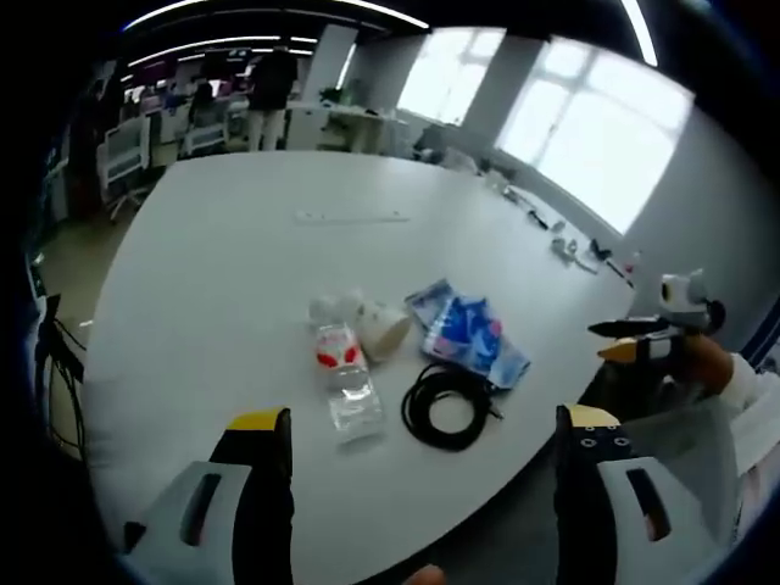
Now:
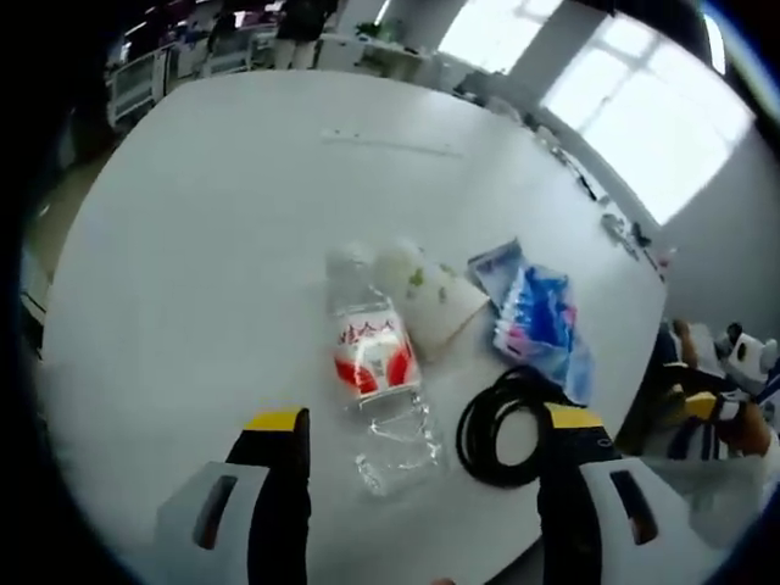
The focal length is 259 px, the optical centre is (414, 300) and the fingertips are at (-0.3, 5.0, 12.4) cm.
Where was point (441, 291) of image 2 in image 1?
[375, 316]
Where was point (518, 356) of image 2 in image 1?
[441, 355]
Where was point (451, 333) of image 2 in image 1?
[382, 338]
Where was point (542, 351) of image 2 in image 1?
[459, 350]
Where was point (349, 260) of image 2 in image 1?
[322, 305]
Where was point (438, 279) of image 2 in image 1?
[372, 310]
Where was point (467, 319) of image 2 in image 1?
[391, 329]
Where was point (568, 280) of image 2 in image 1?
[486, 301]
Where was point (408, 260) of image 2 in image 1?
[356, 300]
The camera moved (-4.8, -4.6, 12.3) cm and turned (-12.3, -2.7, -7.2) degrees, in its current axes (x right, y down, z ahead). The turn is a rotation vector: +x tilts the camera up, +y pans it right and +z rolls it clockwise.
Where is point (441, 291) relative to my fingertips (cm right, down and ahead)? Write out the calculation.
Match in image 1: (375, 316)
Lens distortion: small
Corrected for the turn = (375, 316) rotated by (12.3, 2.7, 7.2) degrees = (389, 256)
Shift in x = 389 − 441 = -52 px
Pixels from centre = 389 − 414 = -25 px
Depth = (focal length × move right − pixels from centre × move ahead) ÷ shift = (259 × (-4.8) − (-25) × 12.3) ÷ (-52) = (-1243.2 − (-307.5)) ÷ (-52) = -935.7 ÷ (-52) = 18.0 cm
Right of the camera = (x − centre x) × depth ÷ focal length = (441 − 414) × 18.0 ÷ 259 = 1.9 cm
Down from the camera = (y − centre y) × depth ÷ focal length = (291 − 300) × 18.0 ÷ 259 = -0.6 cm
From the fingertips = (right, down, depth) − fingertips = (1.9, -0.6, 18.0) − (-0.3, 5.0, 12.4) = (2.2, -5.6, 5.6) cm
Between the fingers? no
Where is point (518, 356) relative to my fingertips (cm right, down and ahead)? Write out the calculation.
Match in image 1: (441, 355)
Lens distortion: too large to triangulate
Depth by eye ≈ 22.4 cm
Right of the camera ≈ 9.7 cm
Down from the camera ≈ 5.2 cm
From the fingertips = (right, down, depth) − fingertips = (9.7, 5.2, 22.4) − (-0.3, 5.0, 12.4) = (10.0, 0.2, 10.0) cm
Between the fingers? no
